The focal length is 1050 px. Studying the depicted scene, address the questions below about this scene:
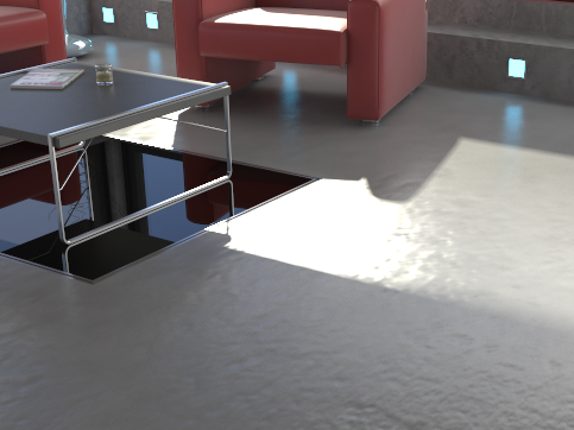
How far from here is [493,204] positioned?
4.42 metres

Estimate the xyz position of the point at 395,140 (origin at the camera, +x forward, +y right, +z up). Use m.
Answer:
(5.36, 0.55, 0.37)

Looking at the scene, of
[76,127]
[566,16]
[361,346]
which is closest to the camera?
[361,346]

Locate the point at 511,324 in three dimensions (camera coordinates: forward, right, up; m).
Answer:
(3.34, 0.72, -0.35)

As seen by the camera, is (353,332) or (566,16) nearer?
(353,332)

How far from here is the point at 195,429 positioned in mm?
2793

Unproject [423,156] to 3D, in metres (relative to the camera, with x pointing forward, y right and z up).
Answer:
(5.10, 0.66, 0.28)

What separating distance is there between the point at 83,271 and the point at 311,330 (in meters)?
0.97

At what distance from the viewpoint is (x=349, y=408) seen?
287cm

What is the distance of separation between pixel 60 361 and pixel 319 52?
108 inches

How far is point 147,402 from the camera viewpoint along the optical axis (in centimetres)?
294

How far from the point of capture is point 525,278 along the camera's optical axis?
3.68m

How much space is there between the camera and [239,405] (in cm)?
290

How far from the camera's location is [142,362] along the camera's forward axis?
3159 mm

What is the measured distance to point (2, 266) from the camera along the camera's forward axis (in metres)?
3.89

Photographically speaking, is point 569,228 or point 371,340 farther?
point 569,228

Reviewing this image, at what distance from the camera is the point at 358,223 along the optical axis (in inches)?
167

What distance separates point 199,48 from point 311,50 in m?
0.68

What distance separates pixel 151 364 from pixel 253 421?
0.47 metres

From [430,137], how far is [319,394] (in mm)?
2705

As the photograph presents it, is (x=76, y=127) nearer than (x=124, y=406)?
No

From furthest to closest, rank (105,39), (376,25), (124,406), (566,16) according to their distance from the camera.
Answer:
(105,39)
(566,16)
(376,25)
(124,406)

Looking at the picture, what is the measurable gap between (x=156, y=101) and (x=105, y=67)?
18.2 inches
